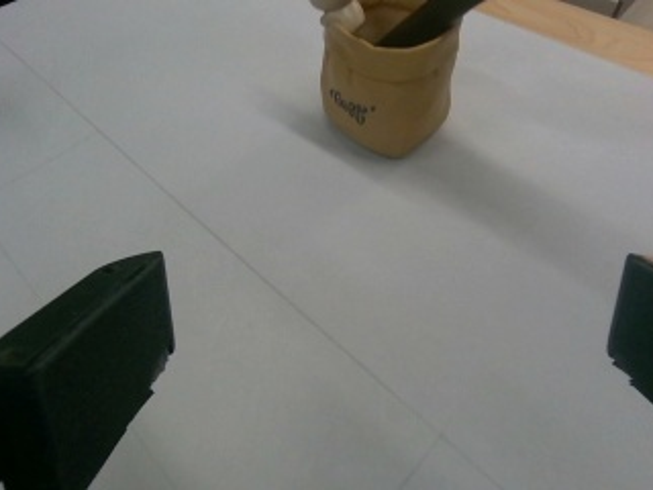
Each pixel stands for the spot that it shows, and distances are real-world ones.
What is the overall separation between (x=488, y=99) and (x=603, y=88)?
0.272ft

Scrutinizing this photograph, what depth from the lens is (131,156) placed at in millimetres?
310

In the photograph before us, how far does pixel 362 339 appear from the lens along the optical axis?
21.8 centimetres

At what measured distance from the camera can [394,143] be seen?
0.889 ft

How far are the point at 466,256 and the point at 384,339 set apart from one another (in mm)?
67

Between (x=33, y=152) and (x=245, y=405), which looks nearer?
(x=245, y=405)

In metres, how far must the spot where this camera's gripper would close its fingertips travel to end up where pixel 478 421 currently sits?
0.119

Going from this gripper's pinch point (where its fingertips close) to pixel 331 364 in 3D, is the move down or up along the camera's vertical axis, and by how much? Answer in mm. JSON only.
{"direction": "down", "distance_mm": 51}

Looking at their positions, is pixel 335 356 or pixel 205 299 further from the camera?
pixel 205 299

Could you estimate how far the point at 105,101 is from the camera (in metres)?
0.349

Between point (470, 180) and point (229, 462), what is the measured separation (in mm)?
201

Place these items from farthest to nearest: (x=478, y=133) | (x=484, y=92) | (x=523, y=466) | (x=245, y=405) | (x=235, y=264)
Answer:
1. (x=484, y=92)
2. (x=478, y=133)
3. (x=235, y=264)
4. (x=245, y=405)
5. (x=523, y=466)

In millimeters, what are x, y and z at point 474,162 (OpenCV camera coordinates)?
(94, -53, 277)

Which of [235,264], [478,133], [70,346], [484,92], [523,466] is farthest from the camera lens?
[484,92]

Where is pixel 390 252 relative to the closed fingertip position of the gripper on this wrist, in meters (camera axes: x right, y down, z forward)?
(0.022, -0.002, 0.133)

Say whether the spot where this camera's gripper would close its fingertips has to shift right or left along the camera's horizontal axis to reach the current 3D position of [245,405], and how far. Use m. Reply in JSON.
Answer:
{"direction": "left", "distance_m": 0.051}

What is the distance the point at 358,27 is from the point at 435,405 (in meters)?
0.201

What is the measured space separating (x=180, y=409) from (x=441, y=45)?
8.71 inches

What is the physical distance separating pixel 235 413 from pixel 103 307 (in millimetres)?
150

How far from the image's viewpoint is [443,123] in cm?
30.0

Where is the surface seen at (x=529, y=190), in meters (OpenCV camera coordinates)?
(0.122, -0.033, 0.260)

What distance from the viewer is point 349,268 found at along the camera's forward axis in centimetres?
24.2

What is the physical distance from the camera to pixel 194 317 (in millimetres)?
234

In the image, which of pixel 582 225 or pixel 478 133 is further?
pixel 478 133

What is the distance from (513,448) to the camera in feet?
0.604

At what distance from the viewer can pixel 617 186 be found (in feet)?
0.840

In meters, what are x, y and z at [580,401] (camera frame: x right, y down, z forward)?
(0.114, 0.070, 0.191)
